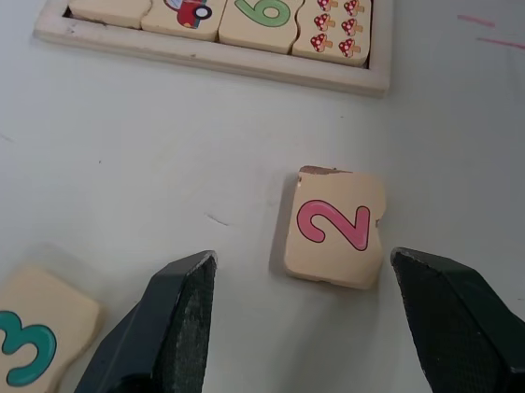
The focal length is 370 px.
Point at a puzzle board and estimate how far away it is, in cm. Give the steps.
Pixel: (248, 37)
Edge pixels: (92, 48), (390, 48)
Size in the image = 390 − 92 = 298 px
Actual size ≈ 10.9 cm
Depth = focal length × actual size / size in the image = 370 × 10.9 / 298 = 13.5 cm
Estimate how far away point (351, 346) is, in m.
0.098
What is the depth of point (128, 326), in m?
0.061
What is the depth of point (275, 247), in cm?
10.6
